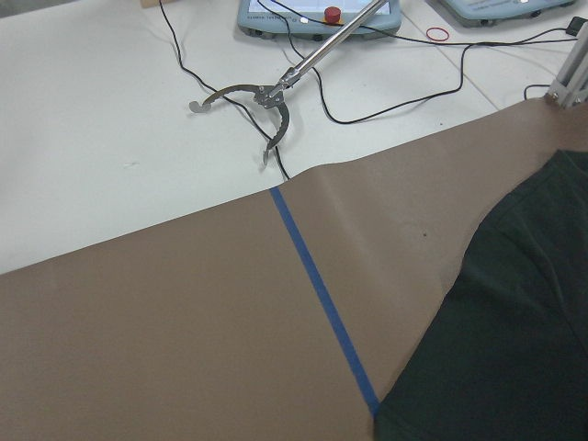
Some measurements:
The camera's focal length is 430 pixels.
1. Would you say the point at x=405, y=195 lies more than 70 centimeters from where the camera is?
nope
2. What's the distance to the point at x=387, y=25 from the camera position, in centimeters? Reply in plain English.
The point at x=387, y=25 appears at a camera distance of 75 centimeters.
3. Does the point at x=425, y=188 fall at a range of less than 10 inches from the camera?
nope
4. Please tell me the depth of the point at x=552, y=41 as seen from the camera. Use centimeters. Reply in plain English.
The distance between the lens and the point at x=552, y=41 is 77 centimeters.
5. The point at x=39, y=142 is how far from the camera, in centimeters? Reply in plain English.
Measured from the camera, the point at x=39, y=142 is 65 centimeters away.
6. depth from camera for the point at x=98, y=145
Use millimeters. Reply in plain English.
From the viewpoint of this photo, the point at x=98, y=145 is 642 millimeters away.
